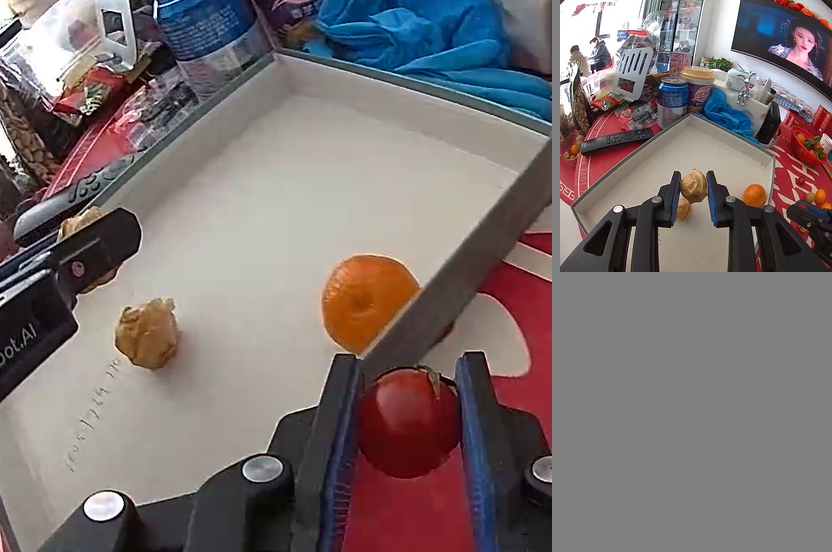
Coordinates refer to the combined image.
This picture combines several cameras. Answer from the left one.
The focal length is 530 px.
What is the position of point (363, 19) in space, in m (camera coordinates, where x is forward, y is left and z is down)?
(0.306, -0.050, -0.164)

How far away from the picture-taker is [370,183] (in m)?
0.257

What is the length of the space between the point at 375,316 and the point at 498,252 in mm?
60

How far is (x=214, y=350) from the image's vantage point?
0.236 m

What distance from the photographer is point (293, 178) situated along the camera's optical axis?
285 millimetres

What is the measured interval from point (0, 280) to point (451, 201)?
19.5 centimetres

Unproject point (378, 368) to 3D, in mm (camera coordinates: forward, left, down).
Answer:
(172, -34, 31)

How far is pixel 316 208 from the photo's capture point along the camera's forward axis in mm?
263

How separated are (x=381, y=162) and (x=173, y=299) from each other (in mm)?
128

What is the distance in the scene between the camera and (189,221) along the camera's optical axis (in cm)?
30.3

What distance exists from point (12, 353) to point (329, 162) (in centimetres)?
20.8

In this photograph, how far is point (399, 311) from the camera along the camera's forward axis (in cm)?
17.5

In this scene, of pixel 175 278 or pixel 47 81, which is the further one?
pixel 47 81

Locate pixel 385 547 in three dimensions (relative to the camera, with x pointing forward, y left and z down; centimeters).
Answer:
(15.6, -3.1, 9.0)

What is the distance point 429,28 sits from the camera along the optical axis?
261mm

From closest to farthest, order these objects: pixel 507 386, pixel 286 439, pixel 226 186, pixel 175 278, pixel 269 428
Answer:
pixel 286 439 < pixel 507 386 < pixel 269 428 < pixel 175 278 < pixel 226 186

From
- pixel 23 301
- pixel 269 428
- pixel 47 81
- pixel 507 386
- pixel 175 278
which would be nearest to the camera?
pixel 23 301

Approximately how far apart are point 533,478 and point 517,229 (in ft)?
0.485

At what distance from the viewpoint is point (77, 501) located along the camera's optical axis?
21.9 centimetres

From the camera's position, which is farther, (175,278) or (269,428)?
(175,278)

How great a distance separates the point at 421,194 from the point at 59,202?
0.892 feet

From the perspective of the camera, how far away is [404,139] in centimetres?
26.7

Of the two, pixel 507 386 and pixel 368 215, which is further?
pixel 368 215
